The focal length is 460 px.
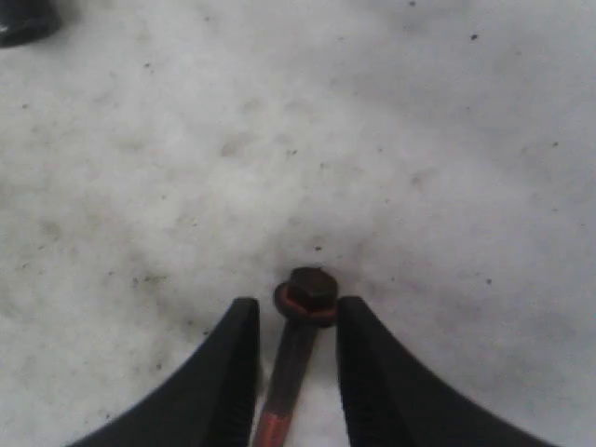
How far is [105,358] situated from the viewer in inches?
5.78

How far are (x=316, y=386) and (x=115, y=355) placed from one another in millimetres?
66

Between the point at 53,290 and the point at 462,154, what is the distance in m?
0.128

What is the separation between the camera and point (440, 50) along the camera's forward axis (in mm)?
123

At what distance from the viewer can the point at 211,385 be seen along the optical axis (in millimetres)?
76

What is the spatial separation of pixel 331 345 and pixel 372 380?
0.069 m

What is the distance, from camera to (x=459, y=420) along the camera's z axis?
0.066m

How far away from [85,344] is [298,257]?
7.3cm

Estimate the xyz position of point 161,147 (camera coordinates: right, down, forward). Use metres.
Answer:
(-0.039, -0.015, 0.129)

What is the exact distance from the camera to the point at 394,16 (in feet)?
0.394

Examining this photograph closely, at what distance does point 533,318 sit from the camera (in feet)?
0.475

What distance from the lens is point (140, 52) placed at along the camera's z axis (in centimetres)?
12.2

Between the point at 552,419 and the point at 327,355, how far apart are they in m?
0.081

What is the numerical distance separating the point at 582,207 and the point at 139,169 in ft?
0.425

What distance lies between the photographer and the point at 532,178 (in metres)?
0.132

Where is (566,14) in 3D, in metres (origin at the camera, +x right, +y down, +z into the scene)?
(0.070, -0.049, 0.121)

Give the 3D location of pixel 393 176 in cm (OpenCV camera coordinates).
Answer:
(2.7, -0.7, 13.2)

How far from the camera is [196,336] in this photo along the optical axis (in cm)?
14.5
